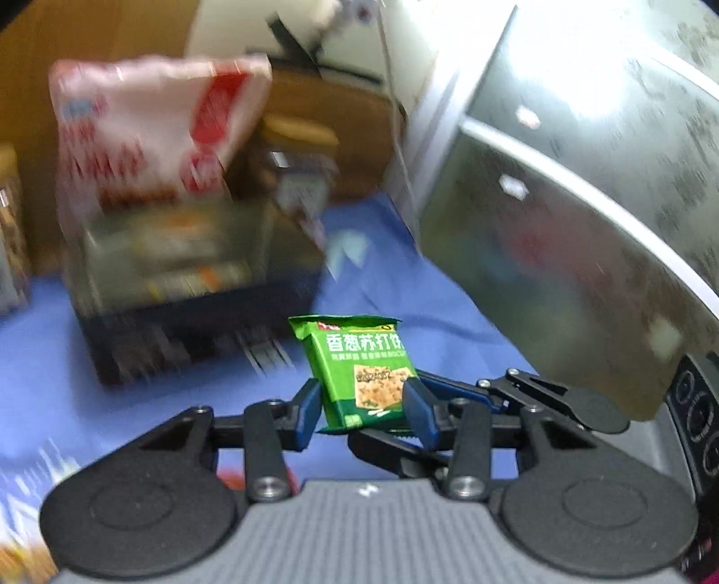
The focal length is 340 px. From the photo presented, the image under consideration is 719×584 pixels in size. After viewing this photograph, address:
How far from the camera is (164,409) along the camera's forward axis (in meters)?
0.205

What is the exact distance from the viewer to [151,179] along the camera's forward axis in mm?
256

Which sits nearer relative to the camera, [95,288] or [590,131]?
[95,288]

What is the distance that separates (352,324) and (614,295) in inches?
17.09

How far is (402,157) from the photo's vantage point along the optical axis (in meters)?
0.579

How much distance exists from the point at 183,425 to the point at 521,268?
528 mm

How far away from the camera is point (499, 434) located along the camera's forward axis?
0.091m

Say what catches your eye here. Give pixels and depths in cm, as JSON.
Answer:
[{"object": "blue cloth", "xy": [135, 404], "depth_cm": 19.7}, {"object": "green cracker packet", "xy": [366, 373], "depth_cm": 16.4}, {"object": "dark tin box", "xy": [193, 288], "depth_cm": 21.4}]

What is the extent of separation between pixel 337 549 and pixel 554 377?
0.566 meters

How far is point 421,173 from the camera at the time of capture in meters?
0.574

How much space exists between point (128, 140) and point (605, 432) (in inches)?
16.82

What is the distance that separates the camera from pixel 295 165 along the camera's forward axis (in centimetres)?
34.3

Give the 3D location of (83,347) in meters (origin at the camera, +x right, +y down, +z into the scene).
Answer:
(-0.252, 0.036, 0.216)

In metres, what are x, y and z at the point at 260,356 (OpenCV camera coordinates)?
(-0.095, 0.043, 0.286)

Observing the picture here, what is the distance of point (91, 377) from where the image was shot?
201 mm

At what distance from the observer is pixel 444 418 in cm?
10.2

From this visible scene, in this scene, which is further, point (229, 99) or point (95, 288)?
point (229, 99)

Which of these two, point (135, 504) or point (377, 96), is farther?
point (377, 96)
